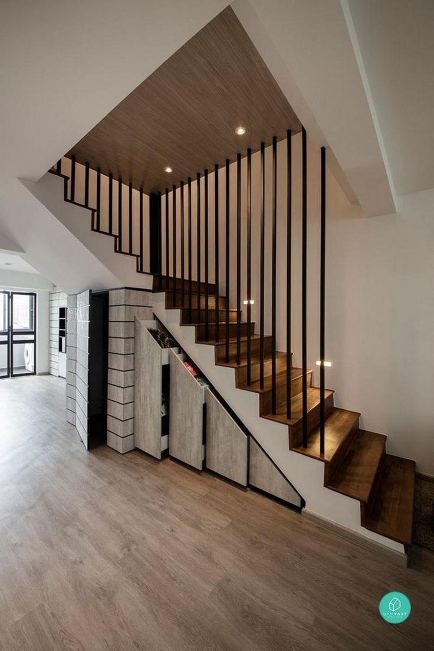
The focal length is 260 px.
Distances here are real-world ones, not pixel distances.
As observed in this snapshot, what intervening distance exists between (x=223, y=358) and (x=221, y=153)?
199cm

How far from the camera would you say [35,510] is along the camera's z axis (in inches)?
77.2

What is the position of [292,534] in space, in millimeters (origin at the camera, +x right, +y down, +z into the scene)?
(506, 1406, 1744)

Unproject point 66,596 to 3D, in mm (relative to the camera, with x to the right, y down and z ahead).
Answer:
(-781, 1405, 1345)

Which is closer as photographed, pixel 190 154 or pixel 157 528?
pixel 157 528

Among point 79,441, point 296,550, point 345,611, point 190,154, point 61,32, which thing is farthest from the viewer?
point 79,441

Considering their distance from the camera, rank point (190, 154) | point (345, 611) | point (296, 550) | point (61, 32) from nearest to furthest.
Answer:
1. point (61, 32)
2. point (345, 611)
3. point (296, 550)
4. point (190, 154)

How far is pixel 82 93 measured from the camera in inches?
52.9

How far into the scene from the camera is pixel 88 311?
277 centimetres

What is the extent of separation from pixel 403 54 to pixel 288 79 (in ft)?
1.74

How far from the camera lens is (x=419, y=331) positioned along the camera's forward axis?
232 centimetres

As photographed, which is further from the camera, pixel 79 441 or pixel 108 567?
pixel 79 441

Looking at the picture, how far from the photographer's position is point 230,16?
4.41 feet

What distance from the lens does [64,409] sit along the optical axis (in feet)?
14.2

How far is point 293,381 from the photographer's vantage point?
2506 millimetres

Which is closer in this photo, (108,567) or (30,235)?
(108,567)

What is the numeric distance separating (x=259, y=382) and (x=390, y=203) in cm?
191

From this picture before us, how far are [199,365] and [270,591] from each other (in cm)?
160

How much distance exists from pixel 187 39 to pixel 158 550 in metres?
2.68

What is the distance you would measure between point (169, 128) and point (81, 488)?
314 centimetres

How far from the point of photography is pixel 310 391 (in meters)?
2.71

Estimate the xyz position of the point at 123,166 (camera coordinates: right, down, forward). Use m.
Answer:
(-0.98, -1.67, 2.73)

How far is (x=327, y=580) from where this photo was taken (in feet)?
4.72
